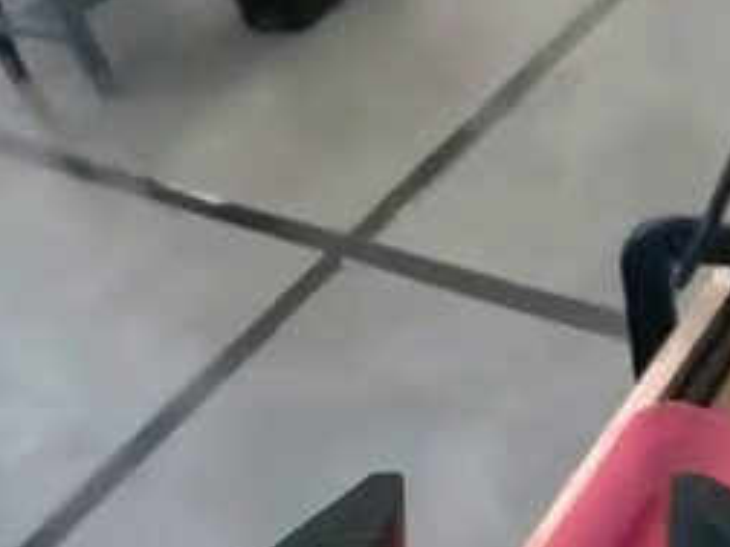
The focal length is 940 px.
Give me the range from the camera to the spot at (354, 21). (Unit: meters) Roughly 3.599 m
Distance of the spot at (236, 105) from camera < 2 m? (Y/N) N
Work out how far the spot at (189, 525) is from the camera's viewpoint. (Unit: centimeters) Roughly 184.9 cm
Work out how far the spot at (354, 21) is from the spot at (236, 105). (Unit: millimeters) Roughly 607 mm
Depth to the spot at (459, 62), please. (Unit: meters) Roughly 3.097 m
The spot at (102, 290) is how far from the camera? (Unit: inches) Roughly 104.1 in
